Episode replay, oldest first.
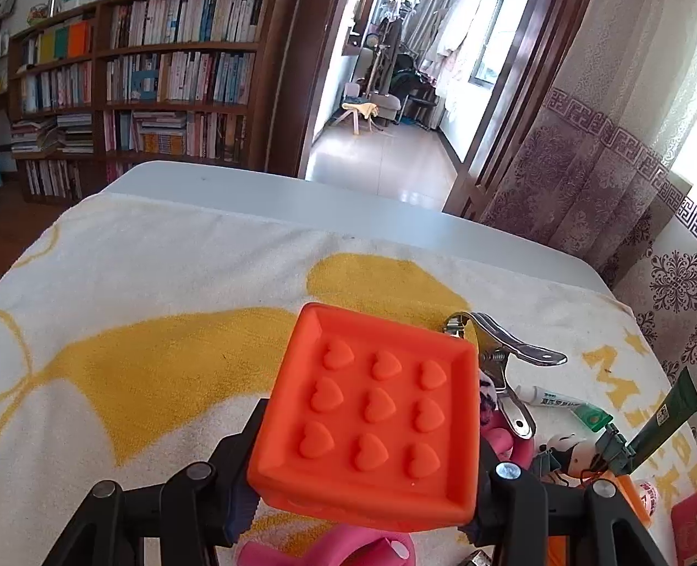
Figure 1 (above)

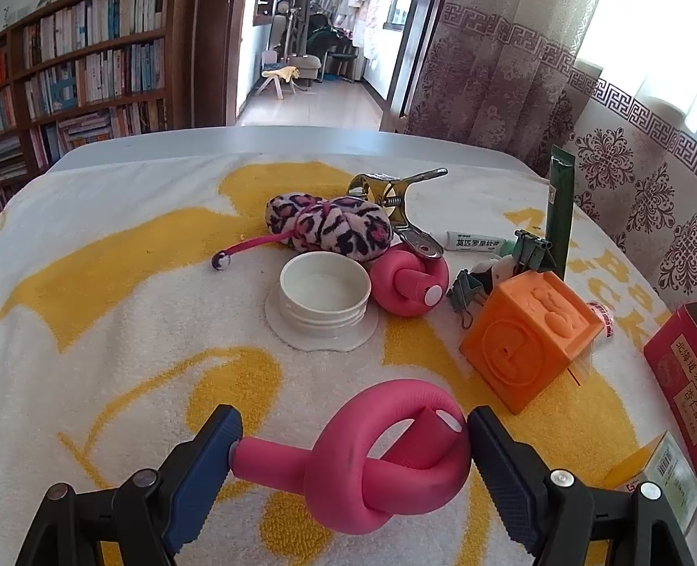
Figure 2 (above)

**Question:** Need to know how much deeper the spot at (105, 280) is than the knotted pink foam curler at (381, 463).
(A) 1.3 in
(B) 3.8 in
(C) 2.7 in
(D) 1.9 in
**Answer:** (B) 3.8 in

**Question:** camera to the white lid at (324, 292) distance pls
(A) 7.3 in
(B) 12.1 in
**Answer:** (A) 7.3 in

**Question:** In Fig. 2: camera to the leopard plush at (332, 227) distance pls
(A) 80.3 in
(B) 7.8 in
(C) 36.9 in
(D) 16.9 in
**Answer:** (B) 7.8 in

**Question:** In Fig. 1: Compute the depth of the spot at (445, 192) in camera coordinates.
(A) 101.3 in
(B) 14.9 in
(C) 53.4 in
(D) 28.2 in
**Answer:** (A) 101.3 in

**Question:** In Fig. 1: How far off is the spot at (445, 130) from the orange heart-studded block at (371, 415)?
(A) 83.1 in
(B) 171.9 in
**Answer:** (B) 171.9 in

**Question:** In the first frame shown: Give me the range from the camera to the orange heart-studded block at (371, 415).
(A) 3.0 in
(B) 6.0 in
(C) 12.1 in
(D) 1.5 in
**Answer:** (A) 3.0 in

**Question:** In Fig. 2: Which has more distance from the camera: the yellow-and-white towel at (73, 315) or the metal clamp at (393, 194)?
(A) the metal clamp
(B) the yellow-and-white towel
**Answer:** (A) the metal clamp

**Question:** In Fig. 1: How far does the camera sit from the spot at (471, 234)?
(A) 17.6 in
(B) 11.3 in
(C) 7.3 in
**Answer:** (A) 17.6 in

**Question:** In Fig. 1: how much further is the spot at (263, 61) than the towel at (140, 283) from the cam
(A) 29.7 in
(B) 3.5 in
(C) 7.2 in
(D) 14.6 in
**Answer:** (A) 29.7 in

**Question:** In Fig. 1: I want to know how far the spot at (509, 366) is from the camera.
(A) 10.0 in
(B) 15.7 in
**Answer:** (A) 10.0 in

